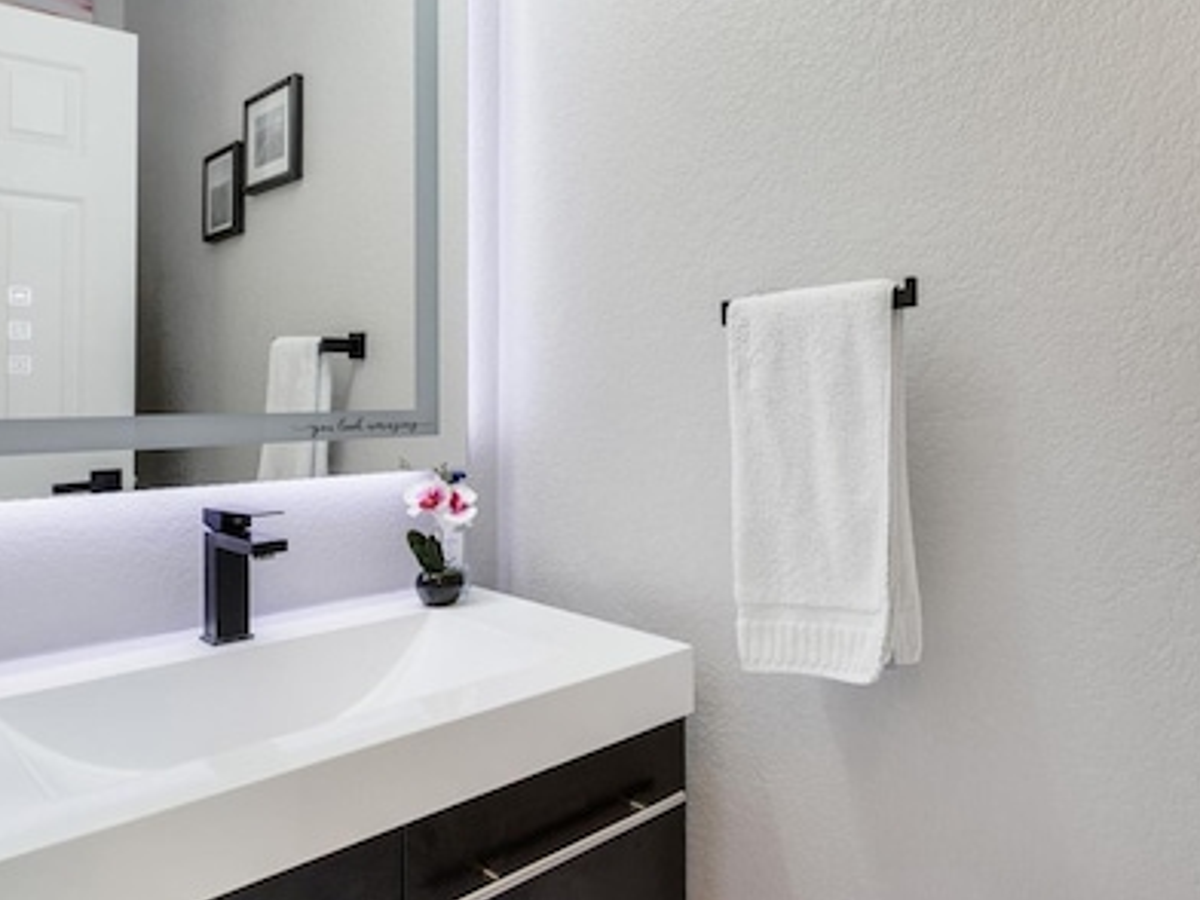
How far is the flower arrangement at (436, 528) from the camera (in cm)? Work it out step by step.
Opposite edges: (441, 466), (441, 607)
Actual size ≈ 22.7 cm
Apparent size = 607 - 466 = 141 px
Focal length ≈ 890 px
Depth = focal length × actual size / apparent size = 890 × 22.7 / 141 = 143.3 cm
